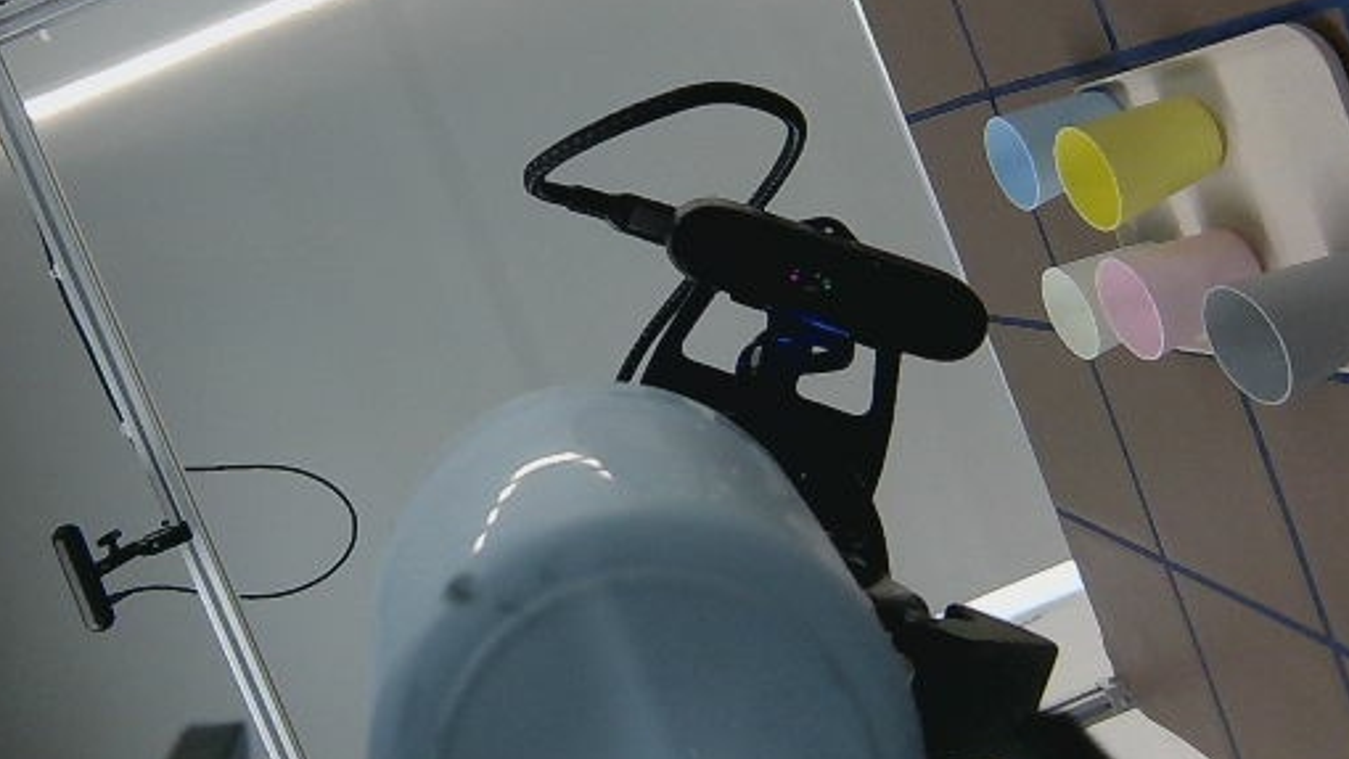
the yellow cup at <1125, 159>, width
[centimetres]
6.4
